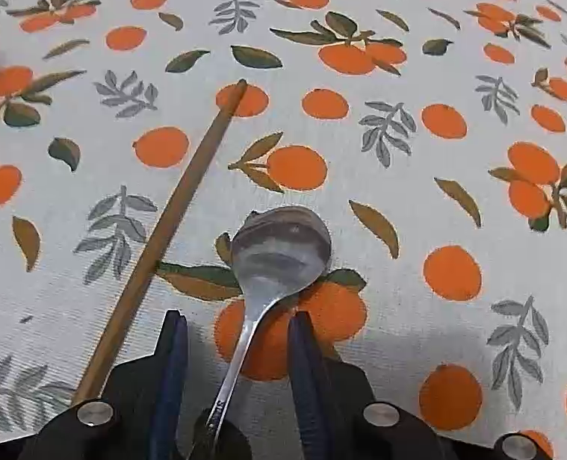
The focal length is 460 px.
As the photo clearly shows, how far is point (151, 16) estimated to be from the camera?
8.71 inches

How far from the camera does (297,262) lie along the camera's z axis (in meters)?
0.14

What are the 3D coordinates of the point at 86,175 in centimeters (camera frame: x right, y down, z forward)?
(-7.3, -2.0, 15.9)

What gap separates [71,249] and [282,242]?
0.07 m

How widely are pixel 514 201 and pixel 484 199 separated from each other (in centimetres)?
1.4

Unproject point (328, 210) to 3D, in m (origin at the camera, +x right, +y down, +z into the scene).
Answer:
(0.015, -0.007, 0.158)

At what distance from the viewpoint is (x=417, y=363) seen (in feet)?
0.42

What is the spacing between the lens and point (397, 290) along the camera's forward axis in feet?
0.47

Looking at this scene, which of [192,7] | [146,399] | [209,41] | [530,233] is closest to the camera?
[146,399]

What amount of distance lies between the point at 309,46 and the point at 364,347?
14.6 centimetres

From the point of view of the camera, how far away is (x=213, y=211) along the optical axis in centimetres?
15.4

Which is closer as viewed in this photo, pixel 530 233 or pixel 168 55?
pixel 530 233

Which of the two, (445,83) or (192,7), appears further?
(192,7)

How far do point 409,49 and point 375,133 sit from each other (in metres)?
0.07

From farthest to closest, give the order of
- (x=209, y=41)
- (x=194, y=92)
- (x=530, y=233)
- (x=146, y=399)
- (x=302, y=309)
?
(x=209, y=41), (x=194, y=92), (x=530, y=233), (x=302, y=309), (x=146, y=399)

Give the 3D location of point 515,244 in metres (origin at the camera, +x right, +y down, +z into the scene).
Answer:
(0.086, 0.006, 0.155)

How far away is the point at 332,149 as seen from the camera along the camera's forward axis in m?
0.17

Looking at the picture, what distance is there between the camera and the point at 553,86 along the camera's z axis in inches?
8.41

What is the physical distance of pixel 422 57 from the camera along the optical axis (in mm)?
213

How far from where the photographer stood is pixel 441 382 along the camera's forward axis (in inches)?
4.97

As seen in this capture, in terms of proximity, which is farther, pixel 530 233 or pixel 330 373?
pixel 530 233

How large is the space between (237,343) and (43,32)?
20.4 centimetres

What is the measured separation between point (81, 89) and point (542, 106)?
0.22 meters
